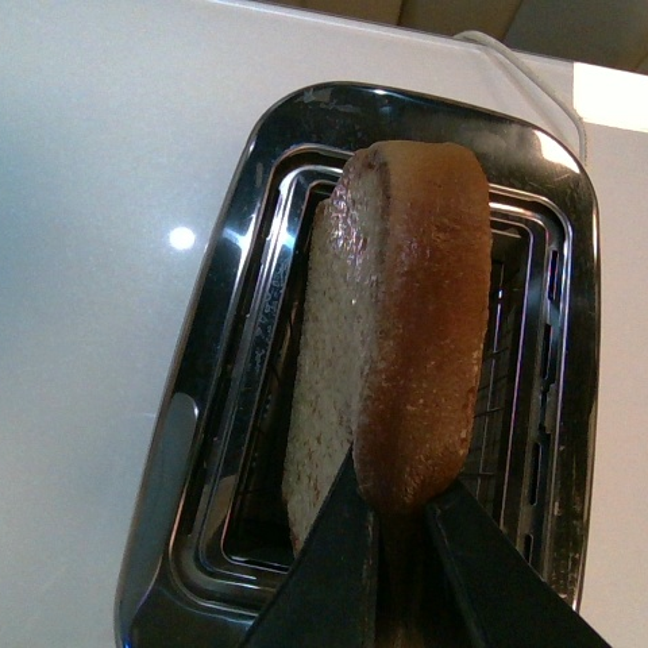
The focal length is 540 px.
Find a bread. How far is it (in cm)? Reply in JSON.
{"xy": [398, 266], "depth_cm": 8.1}
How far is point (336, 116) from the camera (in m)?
0.22
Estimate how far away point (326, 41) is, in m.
0.47
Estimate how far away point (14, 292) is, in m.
0.38
